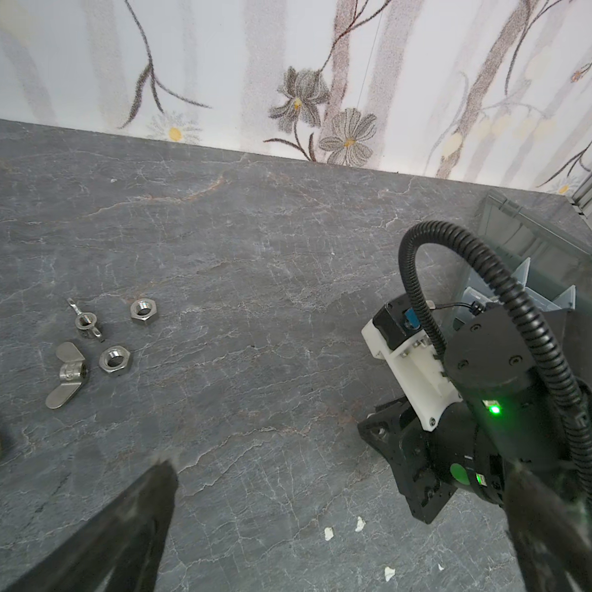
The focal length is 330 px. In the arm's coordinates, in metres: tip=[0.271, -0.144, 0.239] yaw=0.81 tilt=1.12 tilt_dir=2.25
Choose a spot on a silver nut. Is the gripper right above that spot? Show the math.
Silver nut: pixel (116, 356)
Spot straight below the gripper: (258, 531)
Error right in the image ~ -0.150 m
Error up in the image ~ 0.127 m
Image right, in the arm's axes = (cos(yaw), sin(yaw)) = (cos(0.81), sin(0.81)) = (0.689, 0.724)
Image up, in the arm's axes = (-sin(yaw), cos(yaw)) = (-0.724, 0.689)
Move = error right * image right + error up * image up = -0.150 * (0.689, 0.724) + 0.127 * (-0.724, 0.689) = (-0.195, -0.021) m
Target = tip + move = (0.271, -0.144) + (-0.195, -0.021) = (0.076, -0.165) m
Distance to move = sqrt((-0.195)**2 + (-0.021)**2) = 0.196 m
Lined up (within 0.02 m)? 0.196 >= 0.02, so no
